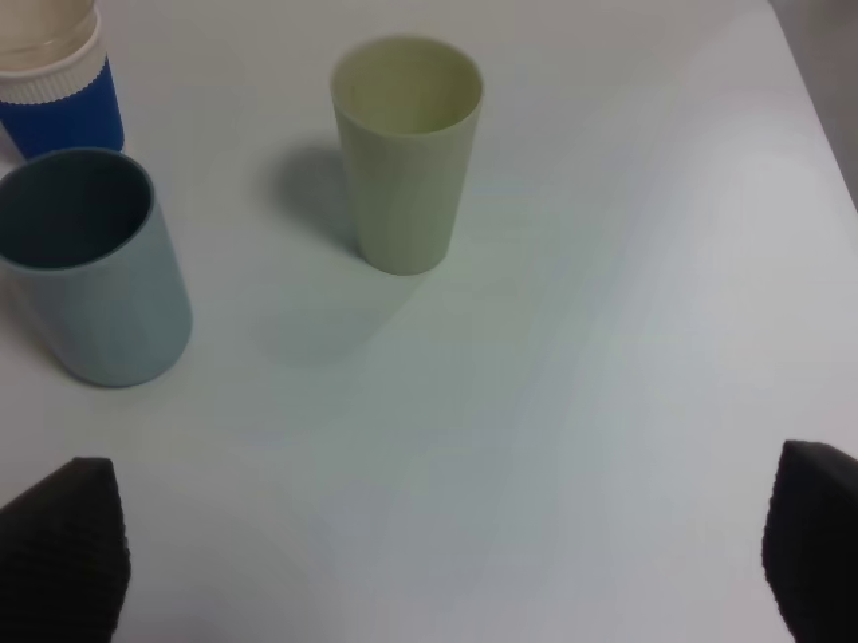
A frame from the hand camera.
100 mm forward along the gripper axis — would that still leave it short of the pale yellow-green cup at (406, 154)? Reply YES or NO.
Answer: YES.
What planar move lines the claw up with the blue-banded cup at (56, 87), no forward motion? A rough figure will do.
Answer: Left by 192 mm, up by 27 mm.
Looking at the wrist camera feed, what's the up/down separation between the pale yellow-green cup at (406, 154) and the gripper's pointing line? A rough figure will do.
Answer: Up by 7 mm.
hmm, the teal cup at (93, 269)... left of my hand or right?
Answer: Left.
State the lateral offset of the pale yellow-green cup at (406, 154) with respect to the gripper tips. A rough figure will do.
Answer: Left by 12 mm.
With 450 mm more along my pointing direction, would I still be short of the blue-banded cup at (56, 87)? Reply YES or NO.
Answer: NO.
Find the depth of the teal cup at (93, 269). A rough figure will do.
Answer: 319 mm.
